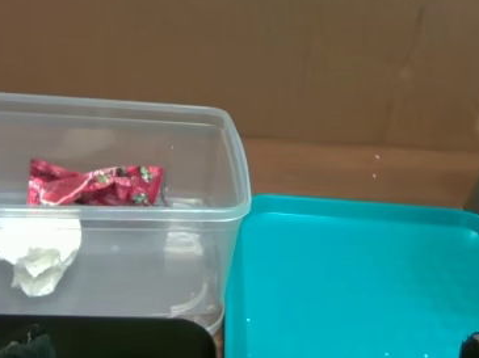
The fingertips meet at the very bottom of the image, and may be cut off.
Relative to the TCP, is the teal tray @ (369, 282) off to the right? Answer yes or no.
yes
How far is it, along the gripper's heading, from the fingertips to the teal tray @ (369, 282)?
23.3 cm
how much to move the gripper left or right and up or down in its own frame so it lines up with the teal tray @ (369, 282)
9.8 cm to the right, 15.8 cm down
